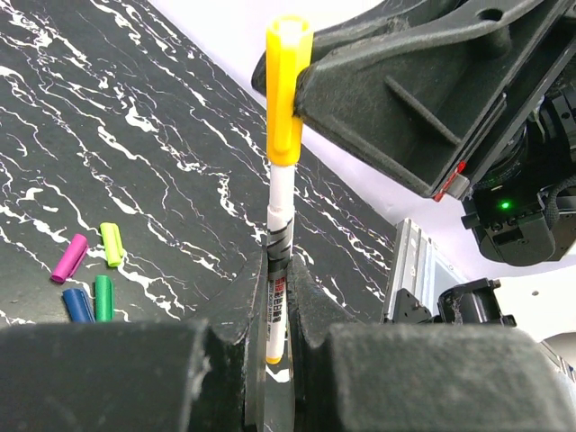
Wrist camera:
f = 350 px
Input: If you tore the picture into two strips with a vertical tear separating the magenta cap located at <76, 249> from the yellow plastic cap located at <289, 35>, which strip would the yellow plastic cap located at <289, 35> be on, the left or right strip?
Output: right
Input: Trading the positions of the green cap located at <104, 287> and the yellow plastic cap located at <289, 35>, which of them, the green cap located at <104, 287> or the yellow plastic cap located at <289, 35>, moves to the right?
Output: the green cap
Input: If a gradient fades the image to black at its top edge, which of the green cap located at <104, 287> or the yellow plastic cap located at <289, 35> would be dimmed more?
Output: the yellow plastic cap
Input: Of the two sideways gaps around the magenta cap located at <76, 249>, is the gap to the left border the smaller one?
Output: yes
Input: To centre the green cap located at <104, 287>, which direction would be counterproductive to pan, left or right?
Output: right
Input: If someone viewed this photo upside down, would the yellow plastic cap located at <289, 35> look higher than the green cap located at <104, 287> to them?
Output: no
